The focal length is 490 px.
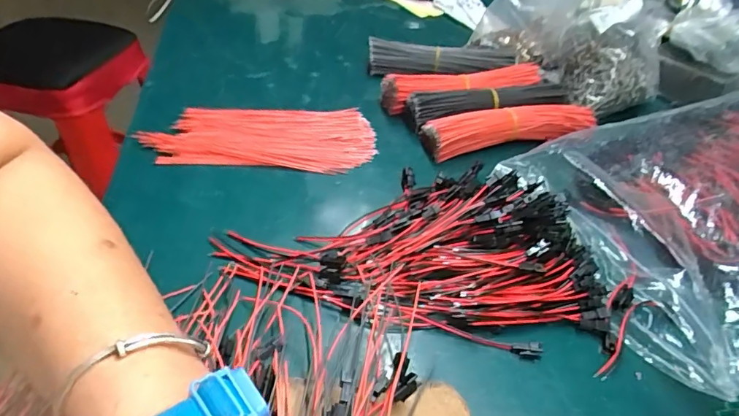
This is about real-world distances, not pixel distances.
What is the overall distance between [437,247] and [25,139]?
26.5 cm

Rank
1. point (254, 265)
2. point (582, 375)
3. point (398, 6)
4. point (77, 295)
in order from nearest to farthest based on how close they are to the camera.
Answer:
point (77, 295)
point (582, 375)
point (254, 265)
point (398, 6)

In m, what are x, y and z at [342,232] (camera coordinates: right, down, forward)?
(-0.021, 0.019, 0.383)

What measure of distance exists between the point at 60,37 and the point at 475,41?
3.571 feet

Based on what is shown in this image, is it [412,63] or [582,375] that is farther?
[412,63]

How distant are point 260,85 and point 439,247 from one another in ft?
1.05

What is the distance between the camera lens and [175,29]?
2.193ft

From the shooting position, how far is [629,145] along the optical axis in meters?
0.45

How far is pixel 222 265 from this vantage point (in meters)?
0.35

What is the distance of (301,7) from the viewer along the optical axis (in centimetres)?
82.0

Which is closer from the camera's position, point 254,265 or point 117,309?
point 117,309

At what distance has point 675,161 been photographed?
1.433 ft

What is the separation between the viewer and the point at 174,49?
613mm

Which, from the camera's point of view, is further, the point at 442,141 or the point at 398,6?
the point at 398,6

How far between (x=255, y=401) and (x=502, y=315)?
0.19 m

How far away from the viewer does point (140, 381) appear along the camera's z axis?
0.19m

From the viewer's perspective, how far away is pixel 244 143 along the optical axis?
460 millimetres

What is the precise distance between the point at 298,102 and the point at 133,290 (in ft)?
1.13

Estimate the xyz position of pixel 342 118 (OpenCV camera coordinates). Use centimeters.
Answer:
(-2.8, -9.3, 51.2)

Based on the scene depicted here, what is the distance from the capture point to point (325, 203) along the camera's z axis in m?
0.42

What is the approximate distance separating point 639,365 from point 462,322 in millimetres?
117

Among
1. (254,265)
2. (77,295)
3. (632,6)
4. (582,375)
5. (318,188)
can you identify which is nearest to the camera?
(77,295)

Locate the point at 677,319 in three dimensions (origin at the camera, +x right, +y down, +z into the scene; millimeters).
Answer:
(191, 69, 306)
